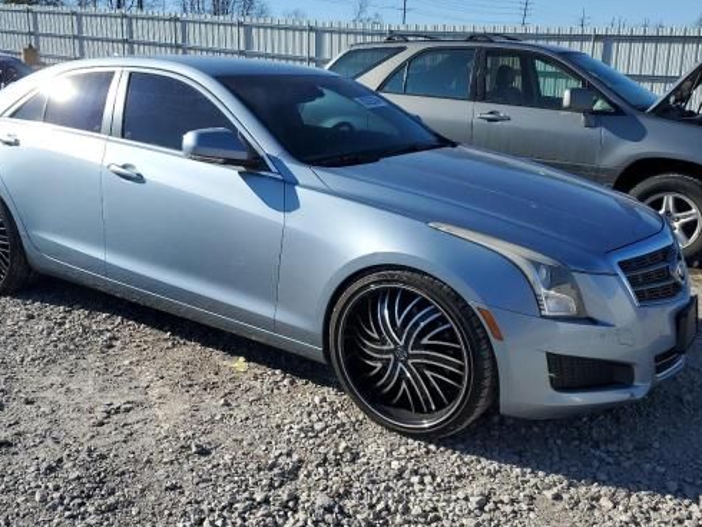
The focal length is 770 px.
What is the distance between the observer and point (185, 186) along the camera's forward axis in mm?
3879

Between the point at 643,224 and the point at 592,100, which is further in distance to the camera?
the point at 592,100

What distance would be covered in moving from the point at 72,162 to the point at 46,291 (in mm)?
1200

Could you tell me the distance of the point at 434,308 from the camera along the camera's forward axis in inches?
128

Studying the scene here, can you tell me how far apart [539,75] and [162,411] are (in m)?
4.77

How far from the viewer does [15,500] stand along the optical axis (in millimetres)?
2890

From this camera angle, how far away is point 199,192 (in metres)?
3.83

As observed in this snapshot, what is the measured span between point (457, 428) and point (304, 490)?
28.1 inches

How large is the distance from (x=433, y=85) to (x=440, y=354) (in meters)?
4.52

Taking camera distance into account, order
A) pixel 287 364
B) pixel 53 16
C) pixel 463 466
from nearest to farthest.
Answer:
pixel 463 466 → pixel 287 364 → pixel 53 16

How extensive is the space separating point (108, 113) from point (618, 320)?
294 cm

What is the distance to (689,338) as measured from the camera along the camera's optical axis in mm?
3603

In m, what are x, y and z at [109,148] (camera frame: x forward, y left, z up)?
(4.23, 1.35, 0.65)

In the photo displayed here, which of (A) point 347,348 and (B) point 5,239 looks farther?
(B) point 5,239

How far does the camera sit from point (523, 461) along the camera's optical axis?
10.9 ft

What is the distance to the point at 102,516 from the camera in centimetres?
282

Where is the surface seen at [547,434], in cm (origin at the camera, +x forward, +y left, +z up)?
(354, -89, -77)

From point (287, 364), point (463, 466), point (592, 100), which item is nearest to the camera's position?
point (463, 466)

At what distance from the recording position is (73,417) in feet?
11.6

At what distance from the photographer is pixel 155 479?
3.07m

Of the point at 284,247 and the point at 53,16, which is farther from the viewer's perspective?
the point at 53,16

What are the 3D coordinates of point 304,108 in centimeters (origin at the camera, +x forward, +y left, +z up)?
(417, 26, 85)

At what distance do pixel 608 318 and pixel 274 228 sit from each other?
151cm
